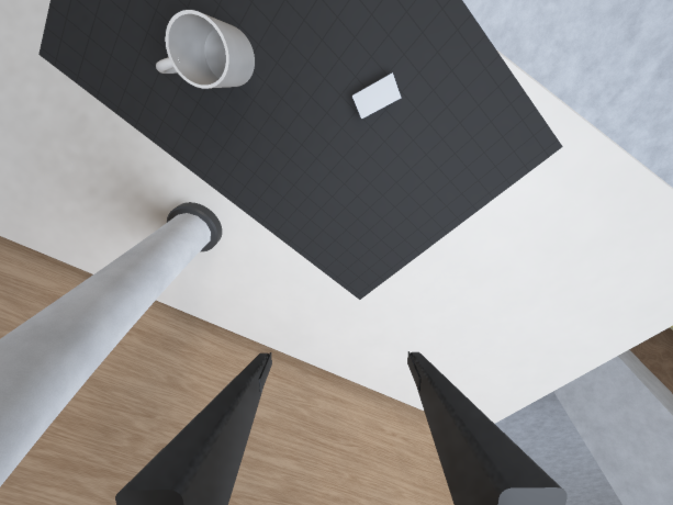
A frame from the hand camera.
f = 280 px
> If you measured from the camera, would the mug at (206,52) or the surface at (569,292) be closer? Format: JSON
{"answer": "mug at (206,52)"}
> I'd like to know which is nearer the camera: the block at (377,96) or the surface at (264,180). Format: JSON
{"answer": "block at (377,96)"}
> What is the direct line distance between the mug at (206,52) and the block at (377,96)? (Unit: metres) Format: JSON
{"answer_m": 0.226}
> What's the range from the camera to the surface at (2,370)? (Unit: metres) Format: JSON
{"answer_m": 0.181}
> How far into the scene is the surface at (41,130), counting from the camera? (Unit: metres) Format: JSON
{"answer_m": 0.439}
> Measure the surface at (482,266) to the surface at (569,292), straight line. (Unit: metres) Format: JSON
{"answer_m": 0.177}
